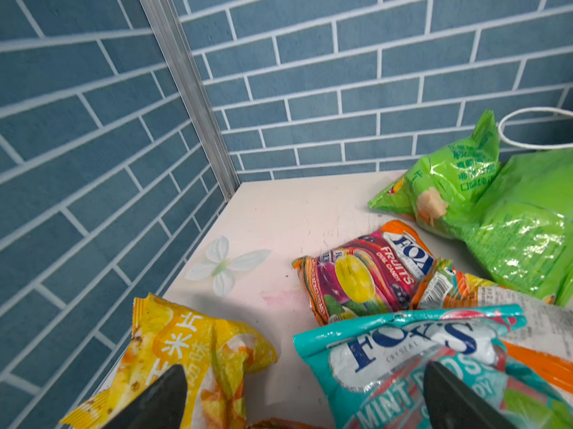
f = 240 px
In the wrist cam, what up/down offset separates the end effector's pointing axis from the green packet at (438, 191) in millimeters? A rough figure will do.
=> Jog 9 mm up.
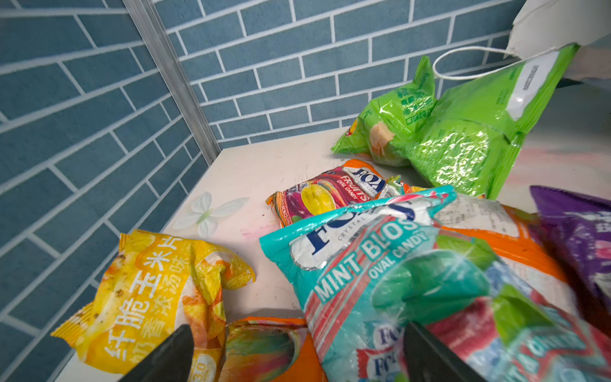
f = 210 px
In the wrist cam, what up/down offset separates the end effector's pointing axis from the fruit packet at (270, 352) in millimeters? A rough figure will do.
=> Jog 35 mm down.
